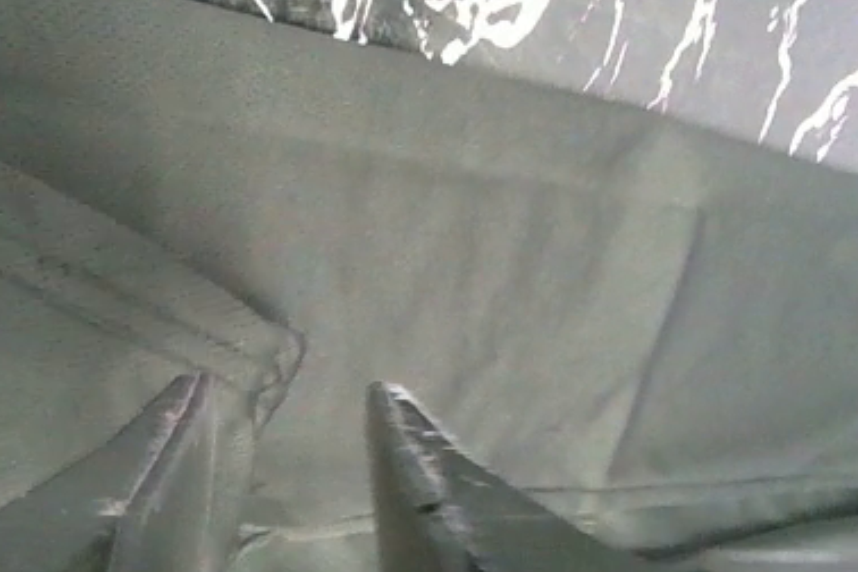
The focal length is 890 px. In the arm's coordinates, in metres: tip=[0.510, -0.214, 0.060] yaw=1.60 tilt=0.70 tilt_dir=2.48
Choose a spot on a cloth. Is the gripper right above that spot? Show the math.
Cloth: at (593, 282)
Spot straight below the gripper: (198, 322)
Error right in the image ≈ 0.110 m
Error up in the image ≈ -0.008 m, after correcting for the viewing angle (in raw pixels, the point is above the landing spot)
Image right, in the arm's axes = (cos(yaw), sin(yaw)) = (cos(1.60), sin(1.60)) = (-0.029, 1.000)
Image up, in the arm's axes = (-sin(yaw), cos(yaw)) = (-1.000, -0.029)
Move = error right × image right + error up × image up = 0.110 × (-0.029, 1.000) + (-0.008) × (-1.000, -0.029) = (0.005, 0.110) m
Goal = tip + move = (0.510, -0.214) + (0.005, 0.110) = (0.515, -0.104) m
Length of the move = √(0.005² + 0.110²) = 0.110 m
Lined up (within 0.02 m)? 0.110 ≥ 0.02, so no
